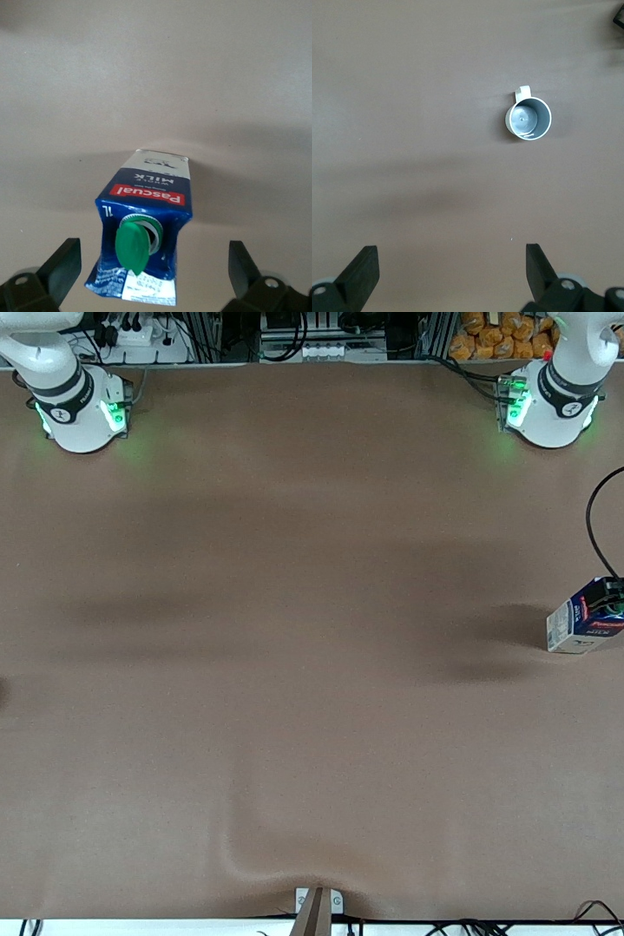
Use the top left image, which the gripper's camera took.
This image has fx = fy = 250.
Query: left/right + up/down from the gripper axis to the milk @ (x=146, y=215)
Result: 0.3 inches to the left / 0.9 inches up
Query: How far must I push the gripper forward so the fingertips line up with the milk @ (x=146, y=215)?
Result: 0.4 inches
